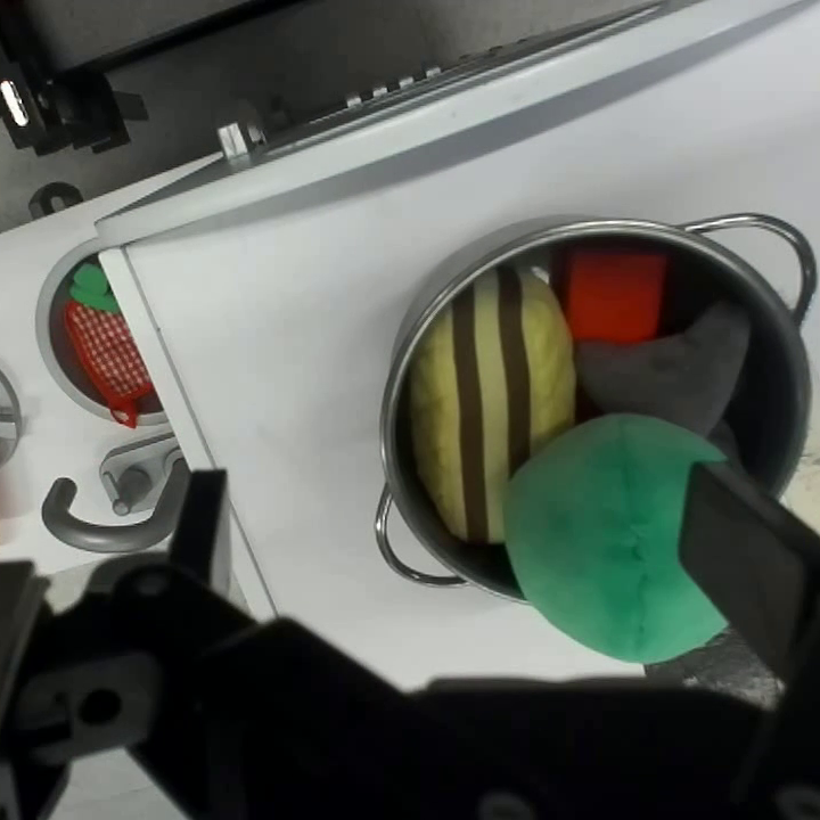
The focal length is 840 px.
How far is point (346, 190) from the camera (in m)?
0.278
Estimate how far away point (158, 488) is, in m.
0.711
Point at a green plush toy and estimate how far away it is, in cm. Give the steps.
Location: (597, 491)
Opposite edges: (613, 656), (615, 414)
Size in pixels = √((615 − 613)² + (656 − 414)²) = 242 px
Actual size ≈ 6.4 cm
Depth = focal length × actual size ÷ size in pixels = 840 × 6.4 ÷ 242 = 22.2 cm
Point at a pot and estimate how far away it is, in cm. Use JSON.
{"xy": [769, 408], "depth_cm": 24.5}
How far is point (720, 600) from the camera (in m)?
0.149
